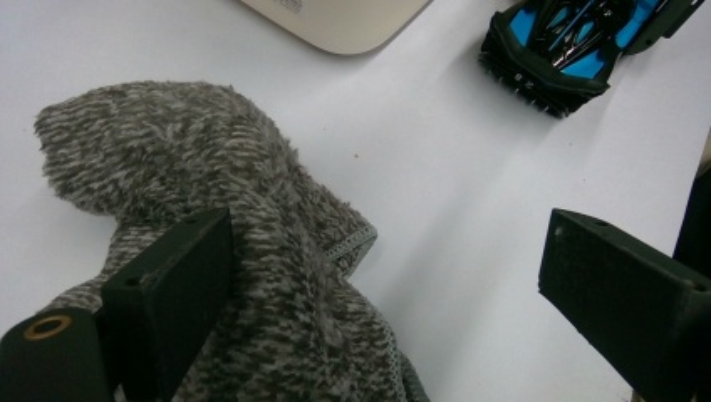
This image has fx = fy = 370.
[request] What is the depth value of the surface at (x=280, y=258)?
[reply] About 88 mm from the camera.
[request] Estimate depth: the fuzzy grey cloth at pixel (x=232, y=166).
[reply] It's 102 mm away.
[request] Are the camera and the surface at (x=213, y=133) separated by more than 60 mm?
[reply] yes
